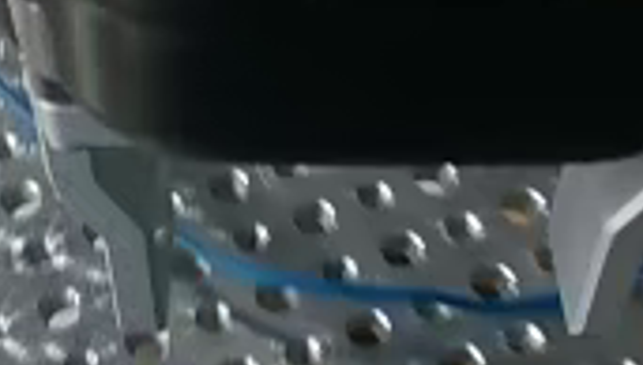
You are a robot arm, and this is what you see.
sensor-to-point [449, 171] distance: 9.8 in
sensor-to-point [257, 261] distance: 9.3 in
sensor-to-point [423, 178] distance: 9.8 in
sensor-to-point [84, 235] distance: 9.4 in
